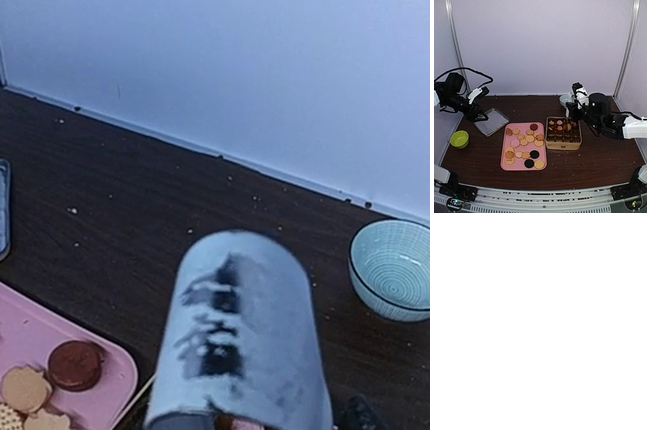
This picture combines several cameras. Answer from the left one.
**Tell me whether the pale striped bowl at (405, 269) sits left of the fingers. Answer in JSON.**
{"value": false}

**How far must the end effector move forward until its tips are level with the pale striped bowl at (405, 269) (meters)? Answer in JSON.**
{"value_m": 0.284}

